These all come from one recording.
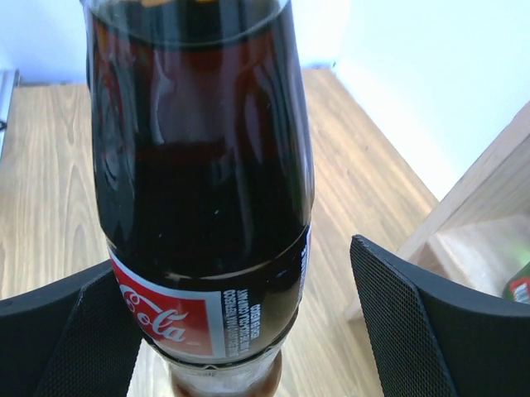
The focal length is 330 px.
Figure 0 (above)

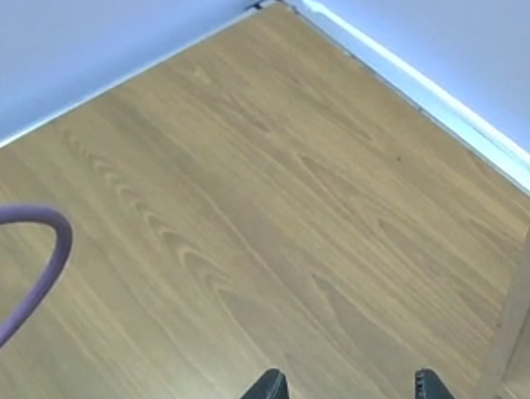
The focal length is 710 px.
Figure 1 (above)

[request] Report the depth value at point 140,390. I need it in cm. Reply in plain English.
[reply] Close to 62.9 centimetres.
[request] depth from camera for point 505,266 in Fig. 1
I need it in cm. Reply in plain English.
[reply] Point 505,266 in Fig. 1 sits about 66.6 centimetres away.
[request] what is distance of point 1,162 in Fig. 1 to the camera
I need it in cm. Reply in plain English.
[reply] Roughly 82.5 centimetres from the viewpoint.
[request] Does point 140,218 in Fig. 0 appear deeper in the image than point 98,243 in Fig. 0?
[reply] no
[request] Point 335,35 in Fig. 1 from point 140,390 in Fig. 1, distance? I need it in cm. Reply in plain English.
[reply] The distance is about 51.1 centimetres.
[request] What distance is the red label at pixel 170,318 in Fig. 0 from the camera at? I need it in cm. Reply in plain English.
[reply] It's roughly 8.2 centimetres from the lens.
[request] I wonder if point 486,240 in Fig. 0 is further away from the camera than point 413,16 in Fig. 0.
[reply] no
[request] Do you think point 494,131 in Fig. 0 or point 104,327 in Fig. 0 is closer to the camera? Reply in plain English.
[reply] Point 104,327 in Fig. 0 is in front.
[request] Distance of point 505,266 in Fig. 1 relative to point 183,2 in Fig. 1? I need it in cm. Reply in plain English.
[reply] Around 53.0 centimetres, point to point.
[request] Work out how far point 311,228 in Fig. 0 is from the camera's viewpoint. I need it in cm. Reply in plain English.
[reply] It's roughly 51.1 centimetres from the lens.
